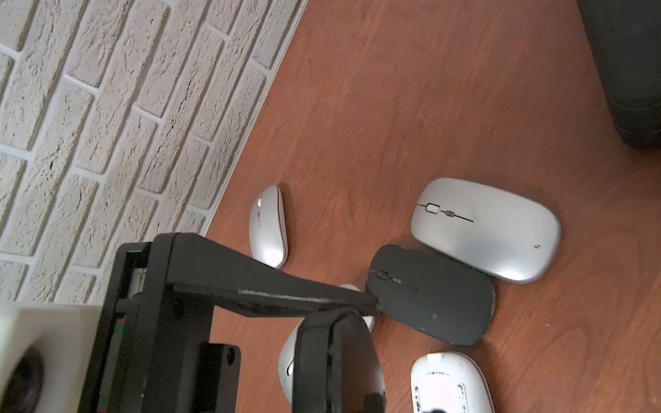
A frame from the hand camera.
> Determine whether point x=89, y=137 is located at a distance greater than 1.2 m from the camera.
no
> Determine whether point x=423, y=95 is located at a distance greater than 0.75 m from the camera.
no
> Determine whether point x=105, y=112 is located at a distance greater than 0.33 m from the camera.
yes
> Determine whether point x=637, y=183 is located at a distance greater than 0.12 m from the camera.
yes
